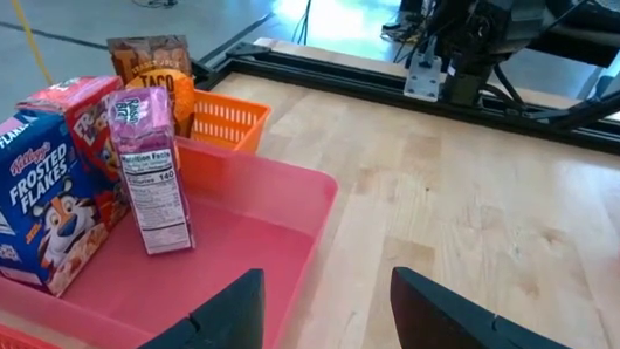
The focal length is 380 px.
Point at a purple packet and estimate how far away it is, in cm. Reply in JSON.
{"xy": [140, 122], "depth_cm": 25.8}
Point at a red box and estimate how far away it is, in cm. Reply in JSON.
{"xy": [73, 98], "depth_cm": 27.5}
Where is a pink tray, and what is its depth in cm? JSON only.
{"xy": [260, 206], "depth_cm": 37.1}
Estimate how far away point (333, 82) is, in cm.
58.7
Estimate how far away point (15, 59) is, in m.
2.500
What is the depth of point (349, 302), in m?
0.312
